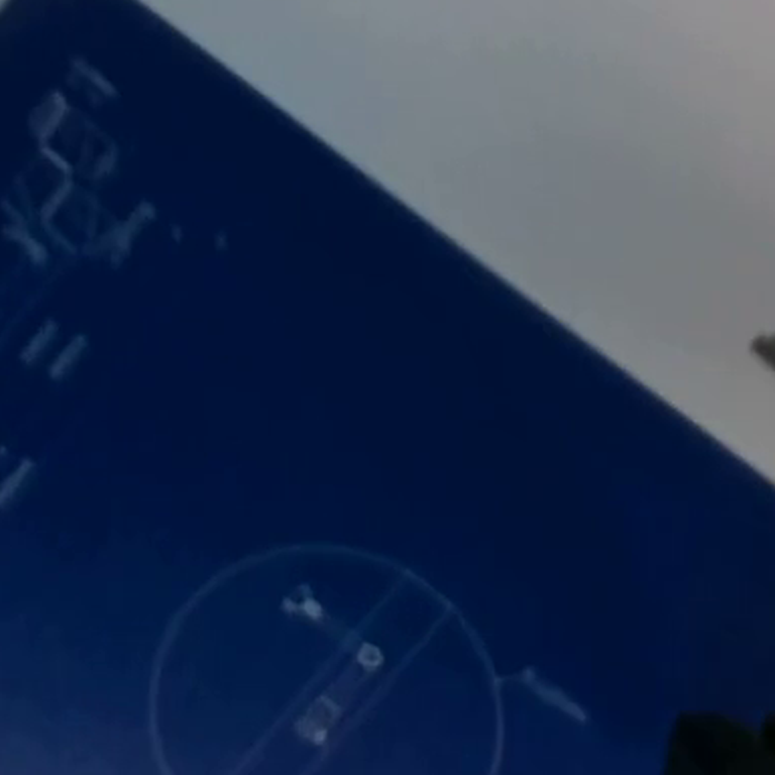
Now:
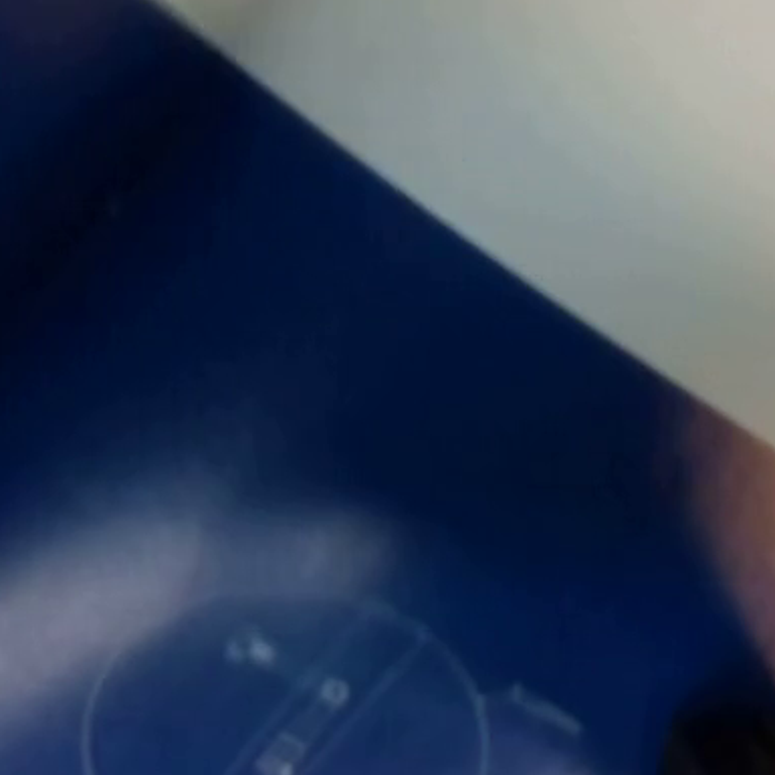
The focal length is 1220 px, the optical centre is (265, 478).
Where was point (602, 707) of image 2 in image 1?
[583, 666]
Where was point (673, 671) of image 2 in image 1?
[637, 637]
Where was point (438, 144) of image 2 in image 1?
[456, 234]
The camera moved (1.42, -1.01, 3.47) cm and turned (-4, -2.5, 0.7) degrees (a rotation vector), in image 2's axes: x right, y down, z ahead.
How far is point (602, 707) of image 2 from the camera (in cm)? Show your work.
Match in image 1: (583, 666)
Lens distortion: small
Without the rotation = (583, 666) rotated by (4, 2.5, -0.7) degrees = (639, 577)
Disparity in y = 577 - 707 = -130 px
Pixels from centre = 577 - 478 = 99 px
Depth = (focal length * move down - pixels from centre * move ahead) / disparity = (1220 * (-1.01) - 99 * 3.47) / (-130) = (-1232.2 - 343.53) / (-130) = -1575.73 / (-130) = 12.1 cm
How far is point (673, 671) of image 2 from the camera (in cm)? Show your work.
Match in image 1: (637, 637)
Lens distortion: small
Without the rotation = (637, 637) rotated by (4, 2.5, -0.7) degrees = (695, 548)
Disparity in y = 548 - 671 = -123 px
Pixels from centre = 548 - 478 = 70 px
Depth = (focal length * move down - pixels from centre * move ahead) / disparity = (1220 * (-1.01) - 70 * 3.47) / (-123) = (-1232.2 - 242.9) / (-123) = -1475.1 / (-123) = 12.0 cm
